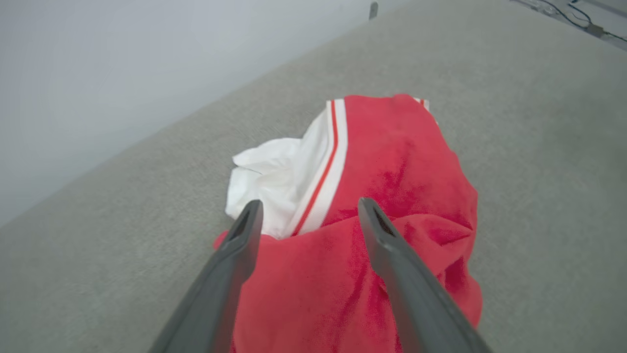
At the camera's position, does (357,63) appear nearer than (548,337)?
No

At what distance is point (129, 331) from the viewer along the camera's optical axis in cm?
17.6

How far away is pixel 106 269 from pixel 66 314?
0.043 metres

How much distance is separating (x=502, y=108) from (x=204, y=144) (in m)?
0.365

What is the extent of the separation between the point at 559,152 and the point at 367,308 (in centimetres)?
29.8

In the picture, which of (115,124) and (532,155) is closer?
(532,155)

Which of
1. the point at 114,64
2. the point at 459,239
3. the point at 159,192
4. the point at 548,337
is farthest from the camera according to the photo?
the point at 114,64

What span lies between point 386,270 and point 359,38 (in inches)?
16.81

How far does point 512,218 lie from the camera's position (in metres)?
0.216

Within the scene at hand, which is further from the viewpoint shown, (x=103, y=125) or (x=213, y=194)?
(x=103, y=125)

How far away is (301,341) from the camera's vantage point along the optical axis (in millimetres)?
122

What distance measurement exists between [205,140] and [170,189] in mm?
71

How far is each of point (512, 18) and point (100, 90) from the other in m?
0.735

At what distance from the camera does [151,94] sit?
0.394m

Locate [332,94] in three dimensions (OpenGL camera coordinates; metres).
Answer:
(0.027, 0.099, -0.312)

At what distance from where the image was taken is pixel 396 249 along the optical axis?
0.238 ft

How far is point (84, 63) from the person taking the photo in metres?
0.312

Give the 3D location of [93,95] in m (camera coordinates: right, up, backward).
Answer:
(-0.320, 0.111, -0.340)

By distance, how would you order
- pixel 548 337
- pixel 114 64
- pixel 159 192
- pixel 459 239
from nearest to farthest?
pixel 459 239
pixel 548 337
pixel 159 192
pixel 114 64

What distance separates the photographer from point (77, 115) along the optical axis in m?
0.339

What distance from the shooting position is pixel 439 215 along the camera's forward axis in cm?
13.8

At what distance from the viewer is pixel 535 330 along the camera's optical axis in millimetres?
174

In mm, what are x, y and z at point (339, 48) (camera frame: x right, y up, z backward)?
(46, 201, -390)
